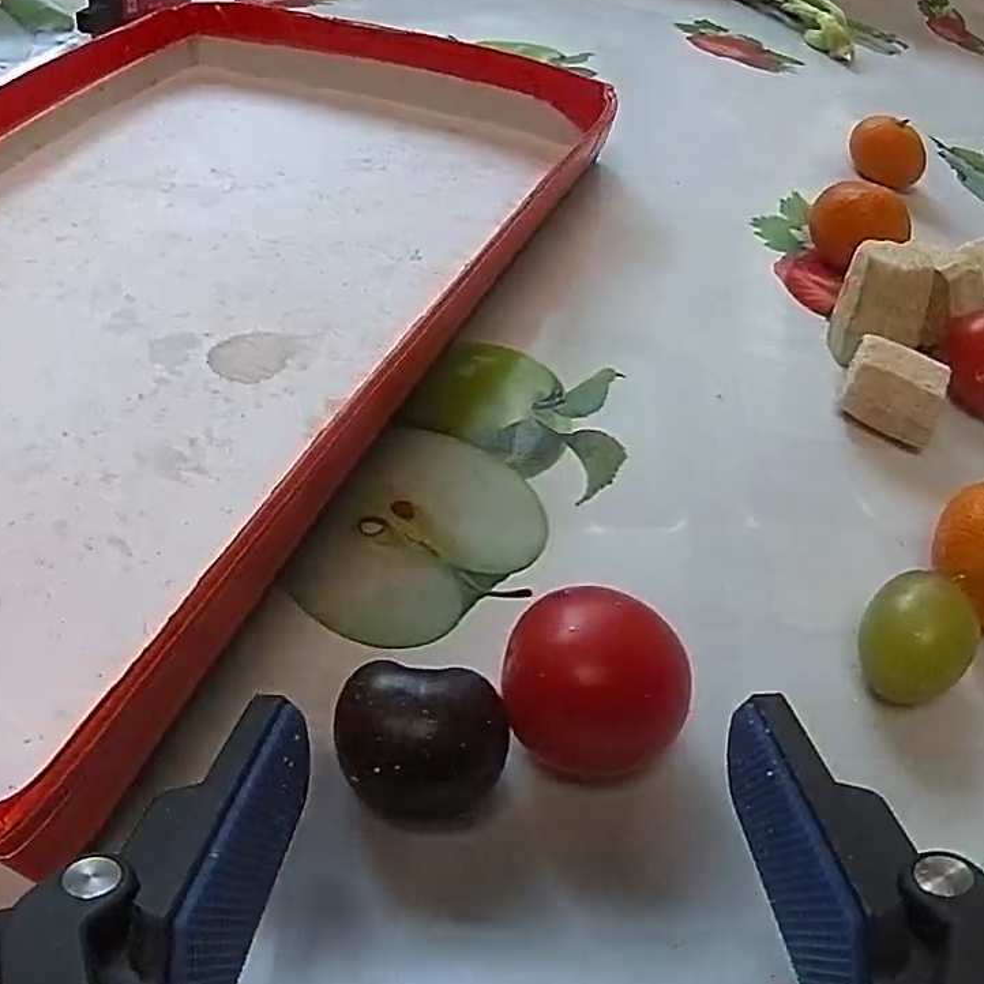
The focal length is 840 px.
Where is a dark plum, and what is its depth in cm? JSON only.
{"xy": [419, 740], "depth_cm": 12.2}
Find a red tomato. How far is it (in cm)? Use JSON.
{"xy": [596, 683], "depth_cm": 12.8}
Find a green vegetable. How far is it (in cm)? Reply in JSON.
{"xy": [797, 2], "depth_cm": 50.6}
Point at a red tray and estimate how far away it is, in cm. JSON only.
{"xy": [413, 356], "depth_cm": 18.1}
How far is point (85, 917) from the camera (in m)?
0.066
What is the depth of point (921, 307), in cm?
22.5
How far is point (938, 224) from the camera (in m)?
0.320
